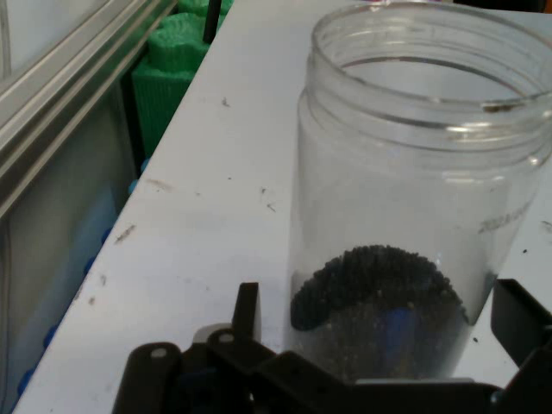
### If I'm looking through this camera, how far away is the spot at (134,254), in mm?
About 318 millimetres.

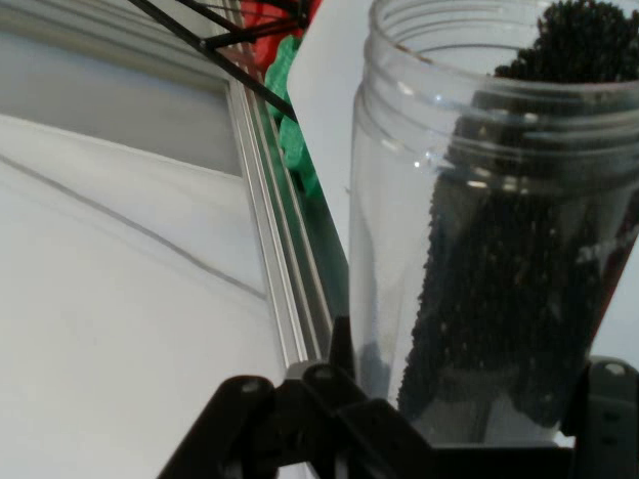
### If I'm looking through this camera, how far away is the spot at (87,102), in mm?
About 962 millimetres.

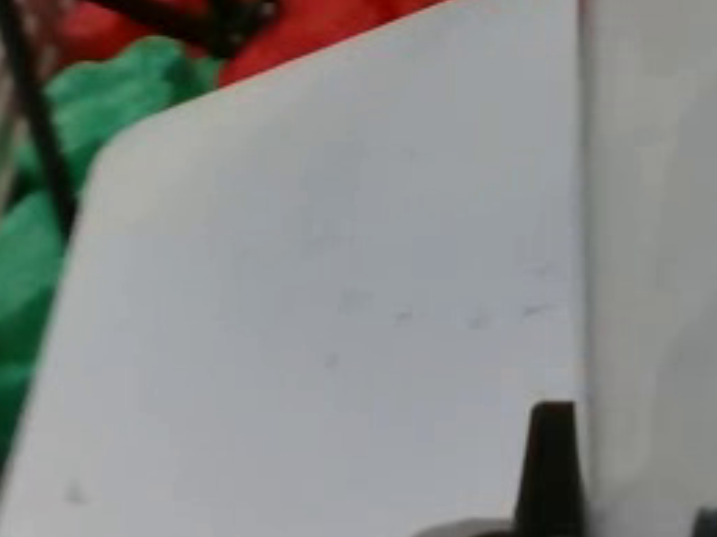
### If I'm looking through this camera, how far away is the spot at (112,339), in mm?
About 812 millimetres.

